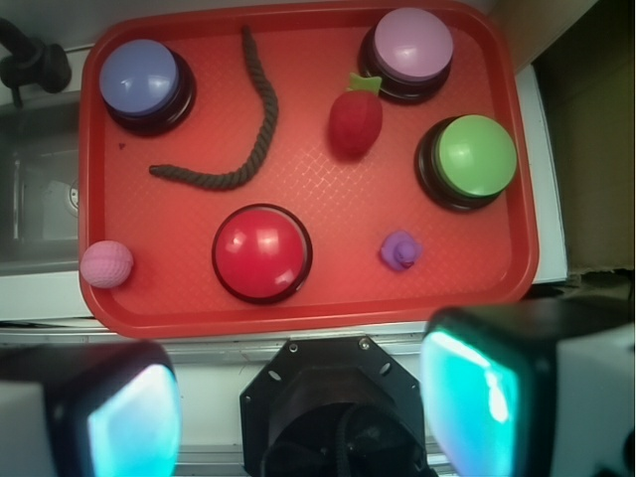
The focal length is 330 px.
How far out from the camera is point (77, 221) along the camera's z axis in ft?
0.979

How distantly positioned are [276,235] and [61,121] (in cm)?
25.0

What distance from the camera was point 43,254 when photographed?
295 mm

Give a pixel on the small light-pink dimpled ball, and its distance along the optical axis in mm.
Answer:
(106,263), 255 mm

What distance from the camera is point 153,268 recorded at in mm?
287

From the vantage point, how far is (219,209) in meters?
0.291

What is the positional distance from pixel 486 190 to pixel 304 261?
159 millimetres

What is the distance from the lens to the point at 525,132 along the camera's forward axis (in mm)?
303

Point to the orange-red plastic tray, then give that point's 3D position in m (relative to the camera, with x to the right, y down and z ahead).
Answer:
(327,308), at (0.022, 0.055, 0.278)

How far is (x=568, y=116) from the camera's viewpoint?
28.5cm

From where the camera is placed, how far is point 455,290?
286mm

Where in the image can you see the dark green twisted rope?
(264, 136)

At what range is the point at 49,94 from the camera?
30.4 centimetres

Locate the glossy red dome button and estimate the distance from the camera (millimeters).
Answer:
(261, 251), 250 millimeters

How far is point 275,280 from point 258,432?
122mm

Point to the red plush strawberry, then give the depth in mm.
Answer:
[356,121], 260 mm

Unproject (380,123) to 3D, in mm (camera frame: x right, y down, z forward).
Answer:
(64, -99, 269)

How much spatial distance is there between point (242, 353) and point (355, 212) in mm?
155

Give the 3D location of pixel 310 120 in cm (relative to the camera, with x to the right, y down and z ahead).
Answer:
(0.8, -11.2, 29.7)
